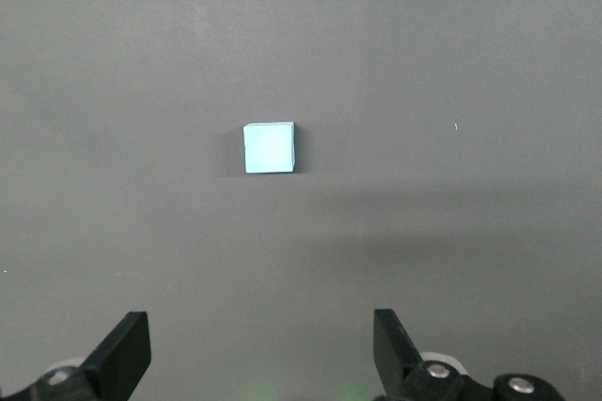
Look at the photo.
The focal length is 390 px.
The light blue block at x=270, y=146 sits 349 mm from the gripper's fingertips.
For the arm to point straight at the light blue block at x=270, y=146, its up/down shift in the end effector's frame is 89 mm up.
